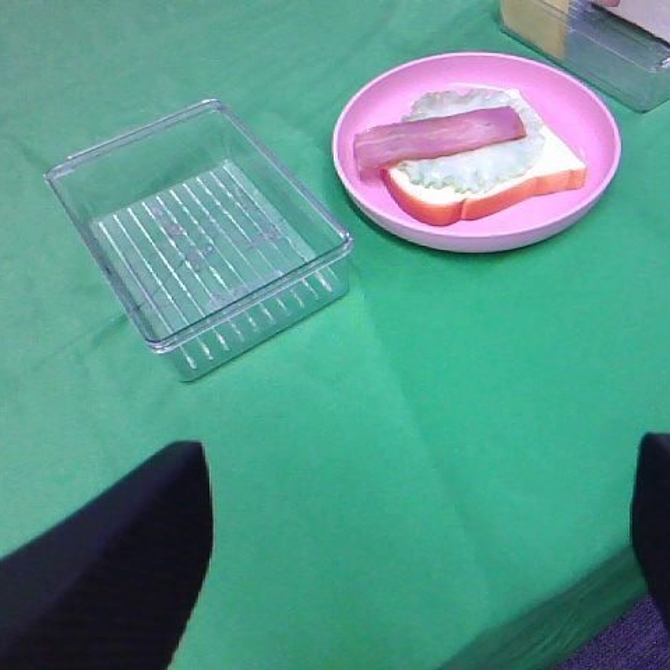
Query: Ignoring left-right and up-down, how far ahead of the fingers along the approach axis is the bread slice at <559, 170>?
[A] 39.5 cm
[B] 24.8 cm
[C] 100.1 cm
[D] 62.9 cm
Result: A
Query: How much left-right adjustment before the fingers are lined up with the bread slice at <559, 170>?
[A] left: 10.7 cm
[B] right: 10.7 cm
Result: B
